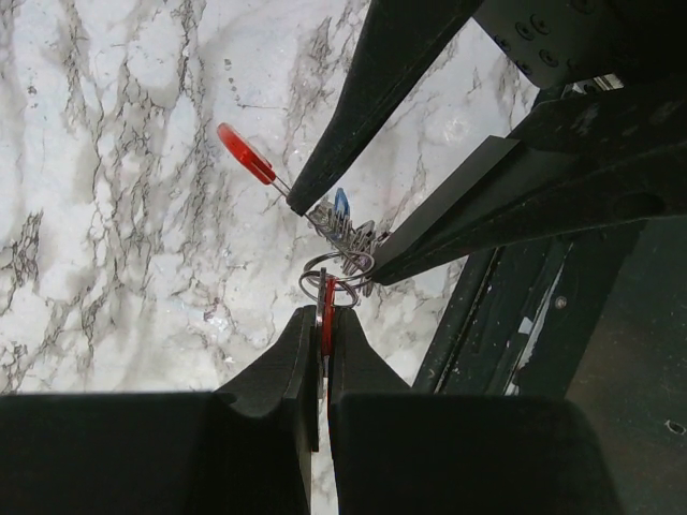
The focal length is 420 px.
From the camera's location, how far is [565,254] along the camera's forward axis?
16.43 inches

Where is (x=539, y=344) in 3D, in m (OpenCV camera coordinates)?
(0.195, 0.084, 0.425)

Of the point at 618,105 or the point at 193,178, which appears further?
the point at 193,178

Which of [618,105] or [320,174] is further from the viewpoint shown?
[320,174]

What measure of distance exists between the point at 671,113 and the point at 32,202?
0.445m

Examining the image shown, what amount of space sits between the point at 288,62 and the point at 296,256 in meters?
0.175

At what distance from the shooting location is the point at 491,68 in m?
0.393

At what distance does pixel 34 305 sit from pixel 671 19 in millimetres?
461

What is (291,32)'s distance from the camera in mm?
373

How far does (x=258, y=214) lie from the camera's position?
0.386m

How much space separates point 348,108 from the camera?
0.100 meters

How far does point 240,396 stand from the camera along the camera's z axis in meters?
0.073

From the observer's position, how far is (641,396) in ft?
1.454

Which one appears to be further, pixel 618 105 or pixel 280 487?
pixel 618 105

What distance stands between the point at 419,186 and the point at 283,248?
140mm

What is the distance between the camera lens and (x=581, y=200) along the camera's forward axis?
88 millimetres

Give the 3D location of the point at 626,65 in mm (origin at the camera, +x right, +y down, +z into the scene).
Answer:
(65, -46, 96)

